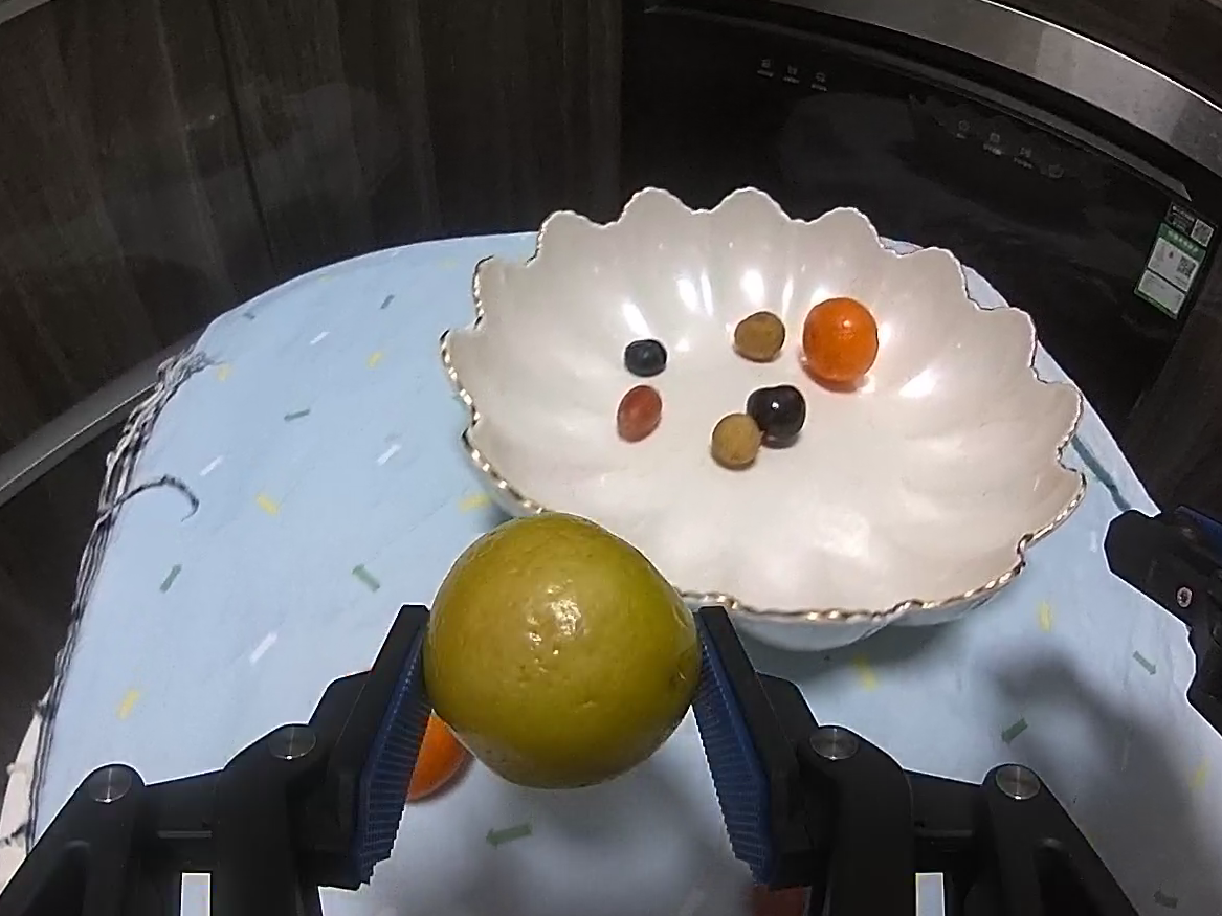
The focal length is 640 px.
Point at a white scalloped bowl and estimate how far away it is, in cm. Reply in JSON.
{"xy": [914, 489], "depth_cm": 26.5}
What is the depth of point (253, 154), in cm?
43.1
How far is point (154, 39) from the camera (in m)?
0.316
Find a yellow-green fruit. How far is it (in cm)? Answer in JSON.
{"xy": [559, 650], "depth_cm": 8.9}
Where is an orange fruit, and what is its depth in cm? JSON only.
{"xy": [839, 333], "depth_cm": 29.6}
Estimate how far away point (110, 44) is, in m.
0.294
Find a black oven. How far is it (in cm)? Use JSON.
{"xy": [990, 135], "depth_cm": 36.8}
